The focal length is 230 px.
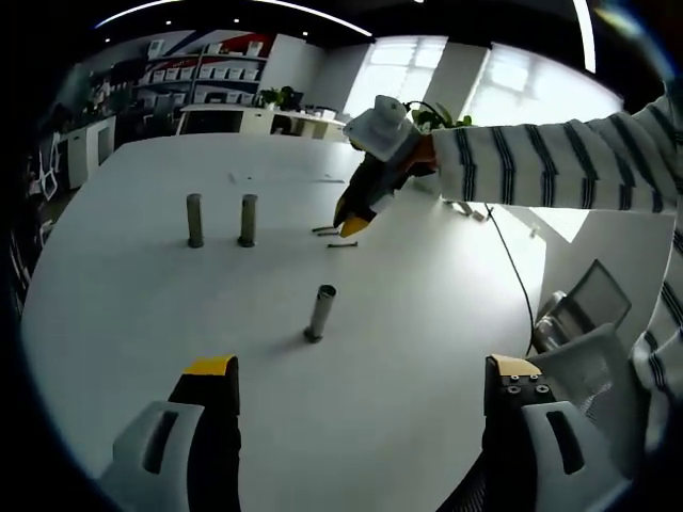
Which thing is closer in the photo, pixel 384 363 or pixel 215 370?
pixel 215 370

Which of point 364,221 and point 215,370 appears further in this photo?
point 364,221

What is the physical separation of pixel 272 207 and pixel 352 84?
4.43 m

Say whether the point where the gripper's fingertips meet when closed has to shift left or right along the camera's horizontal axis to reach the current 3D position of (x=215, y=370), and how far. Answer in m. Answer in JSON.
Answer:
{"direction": "left", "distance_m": 0.067}

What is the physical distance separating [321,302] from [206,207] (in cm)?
28.0

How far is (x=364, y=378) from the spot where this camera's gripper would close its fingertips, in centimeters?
8.4

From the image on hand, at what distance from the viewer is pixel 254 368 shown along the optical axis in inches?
6.15

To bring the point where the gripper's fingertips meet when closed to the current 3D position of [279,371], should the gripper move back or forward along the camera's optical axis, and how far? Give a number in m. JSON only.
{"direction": "forward", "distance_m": 0.047}

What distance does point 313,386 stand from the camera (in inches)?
6.40

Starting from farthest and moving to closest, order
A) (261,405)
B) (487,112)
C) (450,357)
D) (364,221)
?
1. (487,112)
2. (364,221)
3. (450,357)
4. (261,405)

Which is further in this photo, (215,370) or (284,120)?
(284,120)

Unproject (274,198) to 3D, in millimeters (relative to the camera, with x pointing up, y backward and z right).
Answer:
(113, -388, -153)

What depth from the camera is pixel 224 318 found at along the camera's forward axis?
0.590ft

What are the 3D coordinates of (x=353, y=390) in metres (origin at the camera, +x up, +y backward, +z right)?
(-0.112, -0.170, -0.003)

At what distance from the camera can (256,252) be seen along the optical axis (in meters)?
0.26

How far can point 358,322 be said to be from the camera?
0.23 metres

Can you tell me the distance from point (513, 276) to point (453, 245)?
0.681 ft

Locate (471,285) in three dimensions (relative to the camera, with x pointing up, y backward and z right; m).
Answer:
(-0.046, -0.375, 0.208)

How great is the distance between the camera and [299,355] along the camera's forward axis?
18.1 centimetres

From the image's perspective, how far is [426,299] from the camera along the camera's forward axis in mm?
302

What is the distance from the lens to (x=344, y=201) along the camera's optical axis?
332 mm

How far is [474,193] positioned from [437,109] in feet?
9.27

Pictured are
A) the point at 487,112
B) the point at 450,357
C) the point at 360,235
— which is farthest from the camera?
the point at 487,112

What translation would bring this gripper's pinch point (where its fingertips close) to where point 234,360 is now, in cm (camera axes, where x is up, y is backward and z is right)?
(0.8, 2.3, -6.5)

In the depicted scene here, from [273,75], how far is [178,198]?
535.7cm

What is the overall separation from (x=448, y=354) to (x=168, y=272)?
33.7 cm

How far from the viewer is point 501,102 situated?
168.4 cm
